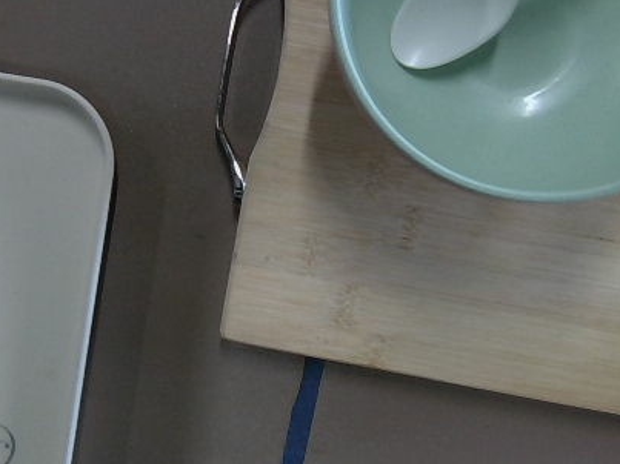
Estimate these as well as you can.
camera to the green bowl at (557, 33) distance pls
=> 277 millimetres.
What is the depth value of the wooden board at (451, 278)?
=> 304 millimetres.
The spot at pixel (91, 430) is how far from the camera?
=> 319 millimetres.
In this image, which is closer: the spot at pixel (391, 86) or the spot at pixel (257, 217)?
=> The spot at pixel (391, 86).
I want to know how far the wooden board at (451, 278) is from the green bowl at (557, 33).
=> 106 millimetres.
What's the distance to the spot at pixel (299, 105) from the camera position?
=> 297 millimetres.
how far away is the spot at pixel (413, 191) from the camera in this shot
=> 301 millimetres.
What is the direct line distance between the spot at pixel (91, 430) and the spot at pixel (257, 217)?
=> 125 millimetres.
